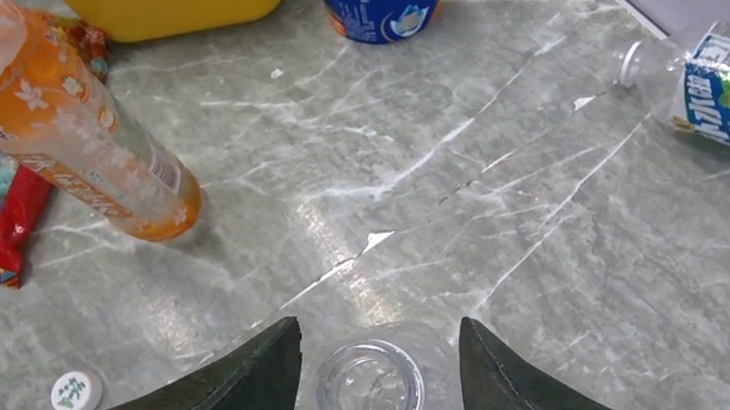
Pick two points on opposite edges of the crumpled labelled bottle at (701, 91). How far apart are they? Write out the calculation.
Physical span ≈ 7.3 cm
Opposite edges: (701, 23), (701, 135)
Span in the image = 135 - 23 = 112 px
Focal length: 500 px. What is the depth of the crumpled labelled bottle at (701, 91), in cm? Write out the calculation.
Distance from the camera = focal length × physical span / span in the image = 500 × 7.3 / 112 = 32.6 cm
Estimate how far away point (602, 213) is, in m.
0.36
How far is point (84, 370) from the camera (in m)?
0.35
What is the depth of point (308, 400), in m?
0.33
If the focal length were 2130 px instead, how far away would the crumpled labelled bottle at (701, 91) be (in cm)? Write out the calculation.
Distance from the camera = focal length × physical span / span in the image = 2130 × 7.3 / 112 = 138.8 cm
